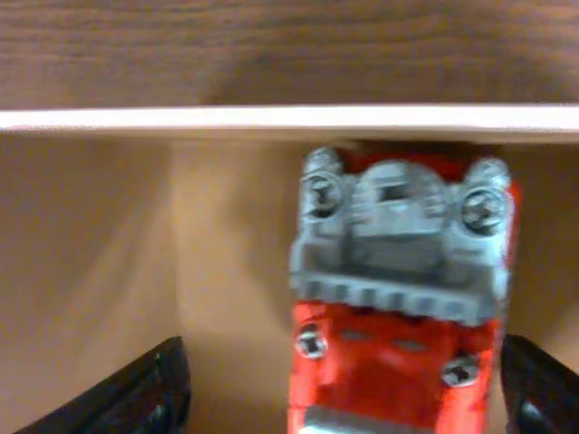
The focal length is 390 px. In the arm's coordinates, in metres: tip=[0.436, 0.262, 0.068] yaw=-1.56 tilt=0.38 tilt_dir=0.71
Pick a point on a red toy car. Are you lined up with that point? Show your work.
Red toy car: pixel (399, 300)
Going straight down, the gripper lands at: (346, 335)
Error right in the picture: about 0.014 m
Error up in the picture: about 0.012 m
Picture right, in the arm's axes = (cos(yaw), sin(yaw)) = (cos(-1.56), sin(-1.56)) = (0.011, -1.000)
Picture up, in the arm's axes = (-sin(yaw), cos(yaw)) = (1.000, 0.011)
Move = error right * picture right + error up * picture up = 0.014 * (0.011, -1.000) + 0.012 * (1.000, 0.011) = (0.012, -0.014) m
Goal = tip + move = (0.436, 0.262) + (0.012, -0.014) = (0.448, 0.248) m
Length of the move = sqrt(0.012^2 + (-0.014)^2) = 0.018 m
Lined up (within 0.02 m)? 0.018 < 0.02, so yes
